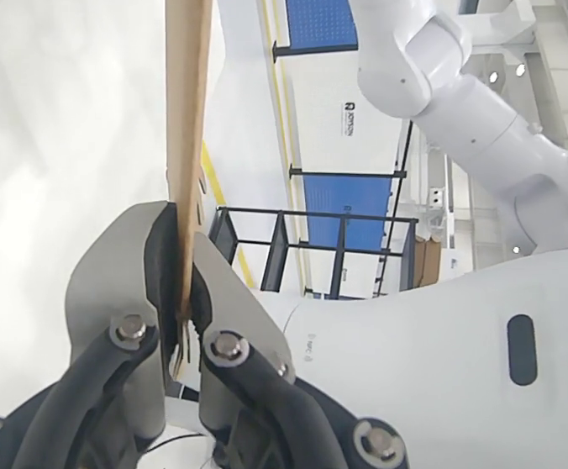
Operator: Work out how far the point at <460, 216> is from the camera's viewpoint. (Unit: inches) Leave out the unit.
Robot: 190.7
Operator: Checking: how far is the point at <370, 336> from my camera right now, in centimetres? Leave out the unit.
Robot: 51.9
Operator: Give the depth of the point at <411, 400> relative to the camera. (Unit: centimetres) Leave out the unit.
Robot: 46.0
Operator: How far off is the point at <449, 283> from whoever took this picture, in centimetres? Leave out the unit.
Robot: 53.3
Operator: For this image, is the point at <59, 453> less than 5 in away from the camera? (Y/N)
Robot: Y
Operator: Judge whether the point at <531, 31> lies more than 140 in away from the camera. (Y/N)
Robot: Y
